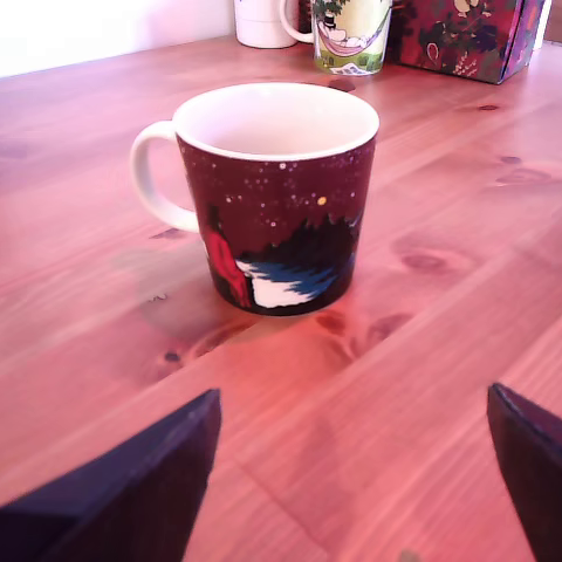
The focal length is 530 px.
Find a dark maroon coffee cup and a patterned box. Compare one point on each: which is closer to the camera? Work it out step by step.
Dark maroon coffee cup: pixel (279, 193), depth ≈ 18.9 cm
Patterned box: pixel (466, 34), depth ≈ 49.8 cm
Comparison: 18.9 < 49.8
Closer: dark maroon coffee cup
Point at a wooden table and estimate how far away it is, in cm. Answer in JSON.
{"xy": [69, 294], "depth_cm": 24.4}
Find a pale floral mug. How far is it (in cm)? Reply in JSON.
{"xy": [350, 34], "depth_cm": 48.9}
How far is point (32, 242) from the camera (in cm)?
27.6
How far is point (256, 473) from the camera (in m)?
0.175
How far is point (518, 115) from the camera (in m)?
0.446
